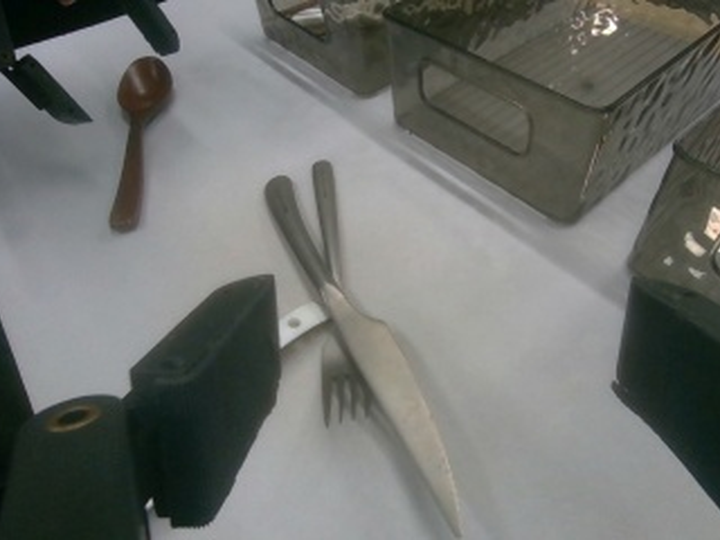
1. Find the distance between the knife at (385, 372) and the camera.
Around 0.210 m.
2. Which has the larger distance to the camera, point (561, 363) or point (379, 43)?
Point (379, 43), it's more distant.
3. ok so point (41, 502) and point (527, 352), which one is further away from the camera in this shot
Point (527, 352), it's more distant.
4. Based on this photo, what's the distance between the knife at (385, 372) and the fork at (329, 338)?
Around 0.041 m.
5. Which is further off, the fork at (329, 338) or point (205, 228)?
The more distant is point (205, 228).
